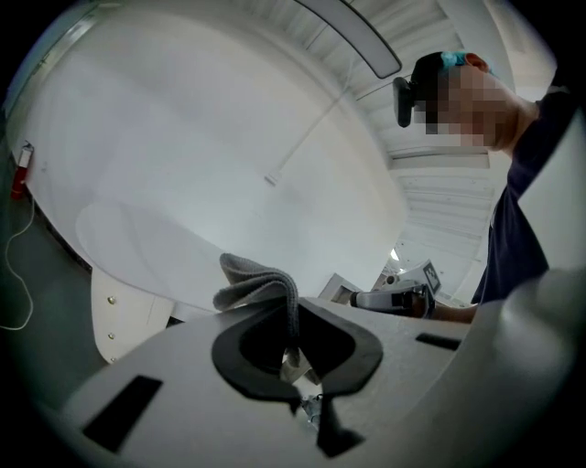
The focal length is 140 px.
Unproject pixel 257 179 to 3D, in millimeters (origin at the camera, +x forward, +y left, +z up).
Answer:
(810, 222, 335)

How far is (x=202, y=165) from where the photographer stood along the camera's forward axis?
2.142 ft

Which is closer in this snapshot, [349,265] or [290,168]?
[290,168]

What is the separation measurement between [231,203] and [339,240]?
37.05 inches

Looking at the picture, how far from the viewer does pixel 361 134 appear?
43.37 inches

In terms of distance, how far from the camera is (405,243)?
2.86 metres

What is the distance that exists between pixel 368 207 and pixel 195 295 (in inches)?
60.23

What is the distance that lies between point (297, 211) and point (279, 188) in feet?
0.67

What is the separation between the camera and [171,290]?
11.20 inches

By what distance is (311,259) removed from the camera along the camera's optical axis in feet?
3.69

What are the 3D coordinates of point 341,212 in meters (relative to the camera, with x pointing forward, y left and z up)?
(1.171, -0.425, 0.184)

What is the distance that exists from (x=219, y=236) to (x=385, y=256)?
2.02 m

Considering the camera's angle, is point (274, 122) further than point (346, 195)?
No

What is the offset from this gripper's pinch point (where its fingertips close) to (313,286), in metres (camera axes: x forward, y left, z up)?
(1.087, -0.173, -0.430)

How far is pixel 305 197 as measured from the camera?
3.224 ft

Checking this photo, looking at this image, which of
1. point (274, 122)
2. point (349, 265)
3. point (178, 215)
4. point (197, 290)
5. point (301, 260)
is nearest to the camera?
point (197, 290)

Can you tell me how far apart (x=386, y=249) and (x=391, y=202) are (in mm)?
653

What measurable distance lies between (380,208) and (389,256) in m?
0.82

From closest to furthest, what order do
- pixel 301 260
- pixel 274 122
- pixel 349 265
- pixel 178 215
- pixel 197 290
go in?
pixel 197 290 < pixel 178 215 < pixel 274 122 < pixel 301 260 < pixel 349 265

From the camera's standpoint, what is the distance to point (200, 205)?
0.69 m

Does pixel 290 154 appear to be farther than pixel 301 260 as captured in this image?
No

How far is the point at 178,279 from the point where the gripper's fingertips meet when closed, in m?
0.45

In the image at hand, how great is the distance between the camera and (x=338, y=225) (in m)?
1.18

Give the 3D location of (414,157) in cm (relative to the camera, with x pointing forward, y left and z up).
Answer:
(115.3, -136.9, 86.3)

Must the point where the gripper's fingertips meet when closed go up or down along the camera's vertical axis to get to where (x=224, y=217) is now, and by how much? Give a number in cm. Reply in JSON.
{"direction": "up", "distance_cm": 15.1}

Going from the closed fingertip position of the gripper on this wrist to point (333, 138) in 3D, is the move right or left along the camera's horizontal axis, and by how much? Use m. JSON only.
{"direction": "right", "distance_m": 0.320}

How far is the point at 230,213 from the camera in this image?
780 mm
